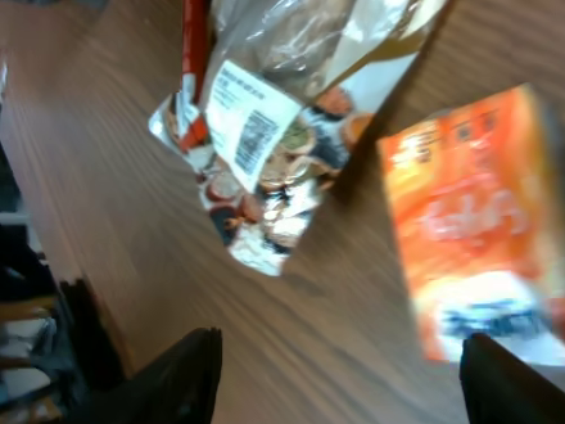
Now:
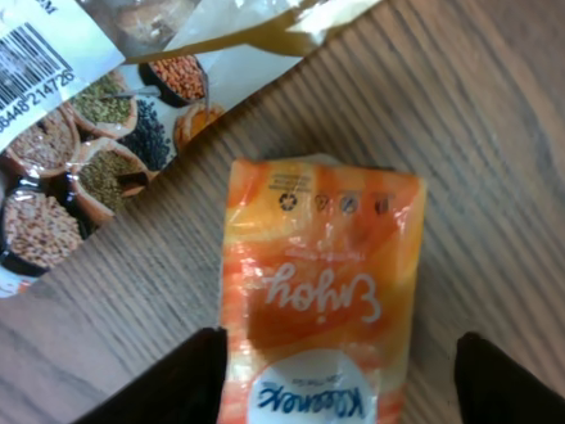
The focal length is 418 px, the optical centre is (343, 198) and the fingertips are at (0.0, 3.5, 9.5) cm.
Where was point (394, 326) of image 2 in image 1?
[540, 229]
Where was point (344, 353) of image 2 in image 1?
[509, 272]
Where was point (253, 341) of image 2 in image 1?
[427, 275]
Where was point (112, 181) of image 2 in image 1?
[312, 182]
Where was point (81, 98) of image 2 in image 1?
[284, 137]
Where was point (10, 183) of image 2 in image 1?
[263, 199]
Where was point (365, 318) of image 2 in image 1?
[514, 230]
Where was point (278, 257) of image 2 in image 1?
[425, 199]
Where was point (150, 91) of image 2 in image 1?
[318, 118]
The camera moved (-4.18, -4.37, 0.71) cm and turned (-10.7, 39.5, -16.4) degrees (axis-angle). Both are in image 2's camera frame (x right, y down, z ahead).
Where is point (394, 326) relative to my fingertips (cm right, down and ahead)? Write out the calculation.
Same point in image 1: (540, 229)
Lens distortion: small
Corrected for the turn = (540, 229) rotated by (10.7, -39.5, 16.4) degrees = (235, 159)
Shift in y = 159 - 326 = -167 px
Pixels from centre = 159 - 198 = -39 px
Depth = (focal length × move down - pixels from centre × move ahead) / shift = (418 × (-4.37) - (-39) × 0.71) / (-167) = (-1826.66 - (-27.69)) / (-167) = -1798.97 / (-167) = 10.8 cm
Right of the camera = (x - centre x) × depth / focal length = (394 - 343) × 10.8 / 418 = 1.3 cm
Down from the camera = (y - centre y) × depth / focal length = (326 - 198) × 10.8 / 418 = 3.3 cm
From the fingertips = (right, down, depth) - fingertips = (1.3, 3.3, 10.8) - (0.0, 3.5, 9.5) = (1.3, -0.2, 1.3) cm
Would closing now pinch that exact spot? maybe
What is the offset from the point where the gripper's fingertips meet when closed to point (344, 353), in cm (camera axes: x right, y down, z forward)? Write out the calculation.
Same point in image 1: (509, 272)
Lens distortion: small
Corrected for the turn = (509, 272) rotated by (10.7, -39.5, 16.4) degrees = (196, 191)
Shift in y = 191 - 353 = -162 px
Pixels from centre = 191 - 198 = -7 px
Depth = (focal length × move down - pixels from centre × move ahead) / shift = (418 × (-4.37) - (-7) × 0.71) / (-162) = (-1826.66 - (-4.97)) / (-162) = -1821.69 / (-162) = 11.2 cm
Right of the camera = (x - centre x) × depth / focal length = (344 - 343) × 11.2 / 418 = 0.0 cm
Down from the camera = (y - centre y) × depth / focal length = (353 - 198) × 11.2 / 418 = 4.2 cm
From the fingertips = (right, down, depth) - fingertips = (0.0, 4.2, 11.2) - (0.0, 3.5, 9.5) = (0.0, 0.7, 1.7) cm
Would closing now pinch that exact spot? maybe
